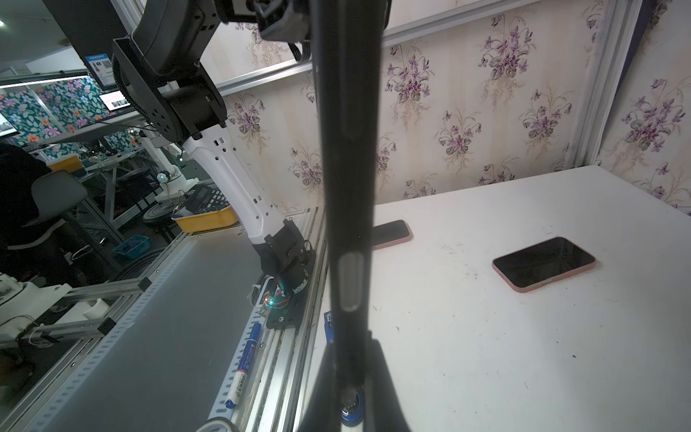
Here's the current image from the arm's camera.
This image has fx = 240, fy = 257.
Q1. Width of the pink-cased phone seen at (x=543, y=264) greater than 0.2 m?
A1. No

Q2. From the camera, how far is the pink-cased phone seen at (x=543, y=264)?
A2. That's 0.431 m.

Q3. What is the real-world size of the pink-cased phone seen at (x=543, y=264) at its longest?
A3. Probably 0.154 m.

